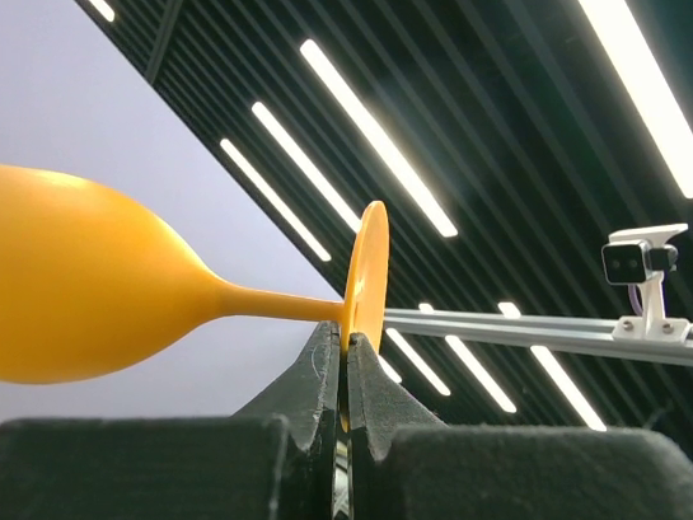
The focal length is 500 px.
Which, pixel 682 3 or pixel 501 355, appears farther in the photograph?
pixel 501 355

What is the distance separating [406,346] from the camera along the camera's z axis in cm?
412.8

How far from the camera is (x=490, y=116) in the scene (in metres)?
1.945

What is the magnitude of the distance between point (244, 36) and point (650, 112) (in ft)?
6.251

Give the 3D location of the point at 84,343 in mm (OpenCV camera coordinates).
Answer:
(-83, 27, 155)

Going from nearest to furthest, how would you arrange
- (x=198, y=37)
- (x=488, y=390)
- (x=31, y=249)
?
1. (x=31, y=249)
2. (x=198, y=37)
3. (x=488, y=390)

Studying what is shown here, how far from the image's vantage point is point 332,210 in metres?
3.396

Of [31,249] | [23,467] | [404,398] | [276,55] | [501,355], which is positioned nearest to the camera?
[23,467]

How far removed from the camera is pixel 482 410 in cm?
420.1

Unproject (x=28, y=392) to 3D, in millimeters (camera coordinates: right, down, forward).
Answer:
(-492, 205, 753)

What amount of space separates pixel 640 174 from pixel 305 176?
197.7 centimetres

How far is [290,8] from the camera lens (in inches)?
86.33

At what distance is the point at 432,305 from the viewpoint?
342.7cm

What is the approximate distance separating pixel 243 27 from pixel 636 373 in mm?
2765

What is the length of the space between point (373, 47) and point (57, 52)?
5.134 feet

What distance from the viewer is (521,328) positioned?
62.5cm

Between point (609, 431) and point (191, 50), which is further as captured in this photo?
point (191, 50)

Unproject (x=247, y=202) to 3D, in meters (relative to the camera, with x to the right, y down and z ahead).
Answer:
(-0.187, -0.107, 0.939)

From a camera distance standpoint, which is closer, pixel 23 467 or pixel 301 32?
pixel 23 467

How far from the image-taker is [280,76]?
2625 mm

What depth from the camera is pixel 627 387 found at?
9.187ft

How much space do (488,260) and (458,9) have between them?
128.6 cm

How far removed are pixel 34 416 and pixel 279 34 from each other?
85.48 inches
